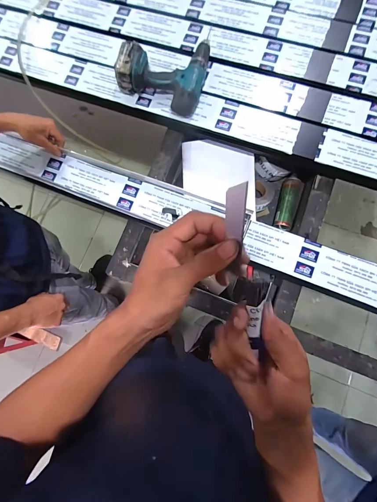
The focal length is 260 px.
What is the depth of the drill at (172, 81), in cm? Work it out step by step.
Edge pixels: (114, 73), (207, 73)
Actual span: about 26.2 cm
Span in the image = 207 - 114 = 93 px
Depth = focal length * actual span / span in the image = 260 * 26.2 / 93 = 73.2 cm
